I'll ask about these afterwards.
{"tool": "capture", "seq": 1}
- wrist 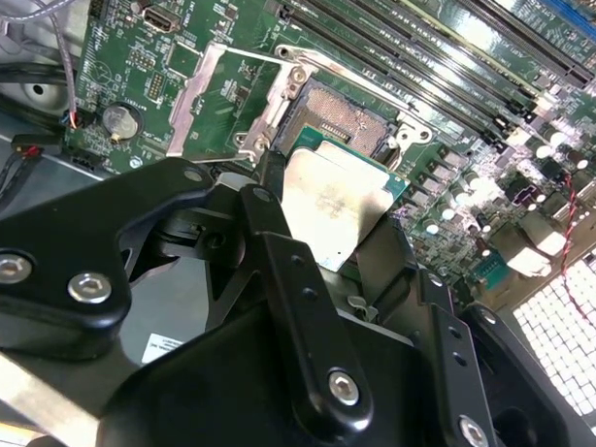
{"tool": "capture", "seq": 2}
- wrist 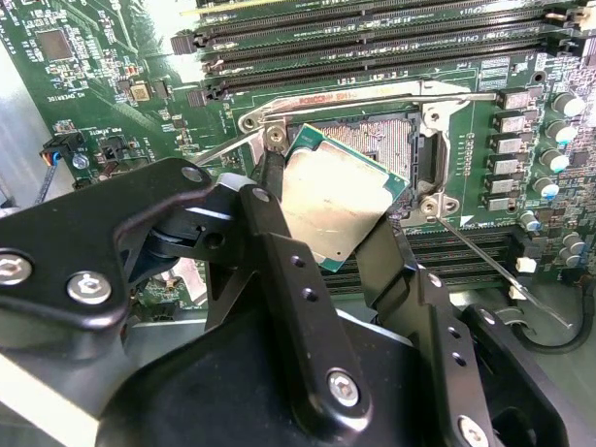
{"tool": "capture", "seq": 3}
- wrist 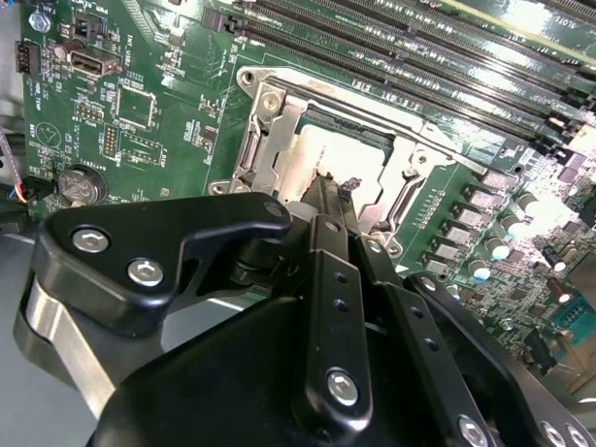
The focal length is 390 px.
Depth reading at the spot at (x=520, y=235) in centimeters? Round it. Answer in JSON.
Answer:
{"estimate_cm": 18}
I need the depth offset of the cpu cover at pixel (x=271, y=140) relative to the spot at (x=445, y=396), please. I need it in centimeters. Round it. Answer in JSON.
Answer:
{"estimate_cm": 10}
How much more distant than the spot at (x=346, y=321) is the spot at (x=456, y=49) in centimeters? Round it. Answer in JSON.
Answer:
{"estimate_cm": 7}
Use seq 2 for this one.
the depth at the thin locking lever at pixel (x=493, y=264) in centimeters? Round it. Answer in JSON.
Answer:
{"estimate_cm": 21}
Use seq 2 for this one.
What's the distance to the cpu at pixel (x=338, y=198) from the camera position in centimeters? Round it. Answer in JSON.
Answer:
{"estimate_cm": 15}
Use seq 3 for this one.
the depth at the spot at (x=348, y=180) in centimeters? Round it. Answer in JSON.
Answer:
{"estimate_cm": 17}
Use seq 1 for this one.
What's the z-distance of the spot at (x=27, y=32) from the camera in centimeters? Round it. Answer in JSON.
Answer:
{"estimate_cm": 22}
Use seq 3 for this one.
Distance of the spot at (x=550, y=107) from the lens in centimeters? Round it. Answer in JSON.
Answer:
{"estimate_cm": 15}
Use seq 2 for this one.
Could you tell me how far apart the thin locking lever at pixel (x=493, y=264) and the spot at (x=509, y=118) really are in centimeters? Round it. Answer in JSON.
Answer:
{"estimate_cm": 8}
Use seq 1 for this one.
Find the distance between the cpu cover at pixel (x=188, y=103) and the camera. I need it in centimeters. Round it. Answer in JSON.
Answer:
{"estimate_cm": 17}
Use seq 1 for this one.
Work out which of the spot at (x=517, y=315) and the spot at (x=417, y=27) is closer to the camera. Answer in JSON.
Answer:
{"estimate": "spot at (x=417, y=27)"}
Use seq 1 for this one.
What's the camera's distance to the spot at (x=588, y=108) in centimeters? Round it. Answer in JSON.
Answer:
{"estimate_cm": 22}
